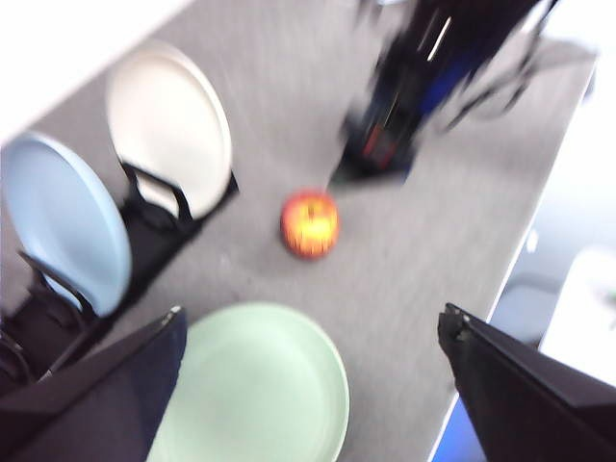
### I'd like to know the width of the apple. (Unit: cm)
6.8 cm

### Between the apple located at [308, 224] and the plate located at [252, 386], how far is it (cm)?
approx 18.0 cm

